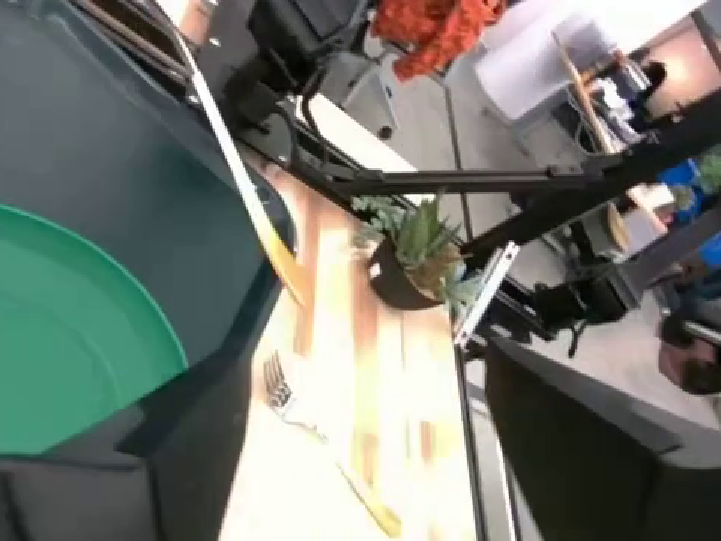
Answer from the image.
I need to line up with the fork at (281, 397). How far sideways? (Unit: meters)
0.045 meters left.
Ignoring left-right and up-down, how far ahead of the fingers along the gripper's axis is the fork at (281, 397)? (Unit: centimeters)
25.7 centimeters.
